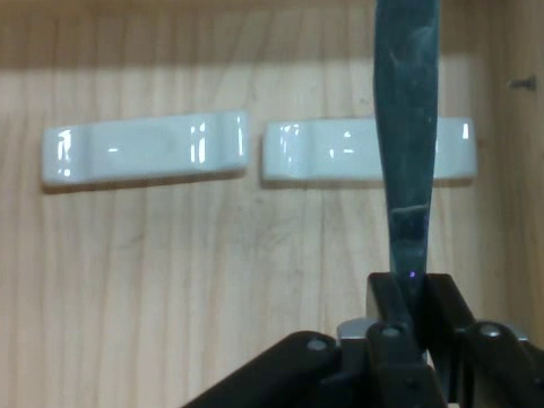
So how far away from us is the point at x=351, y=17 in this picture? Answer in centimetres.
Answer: 39.4
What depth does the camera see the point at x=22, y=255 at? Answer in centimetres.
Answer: 38.4
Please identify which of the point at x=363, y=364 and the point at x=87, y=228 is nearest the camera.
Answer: point at x=363, y=364
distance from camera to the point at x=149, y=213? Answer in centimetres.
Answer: 38.1
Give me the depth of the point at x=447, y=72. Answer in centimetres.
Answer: 37.9
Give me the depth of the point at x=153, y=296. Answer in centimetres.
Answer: 37.1
